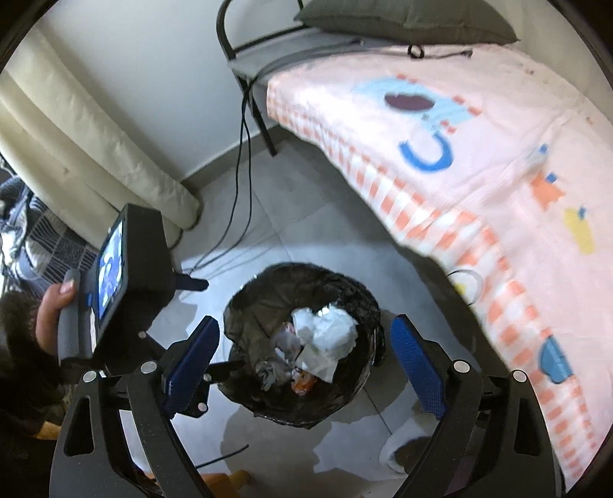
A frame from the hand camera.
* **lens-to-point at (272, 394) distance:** 35.9 centimetres
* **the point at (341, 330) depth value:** 38.1 centimetres
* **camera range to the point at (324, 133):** 21.6 centimetres
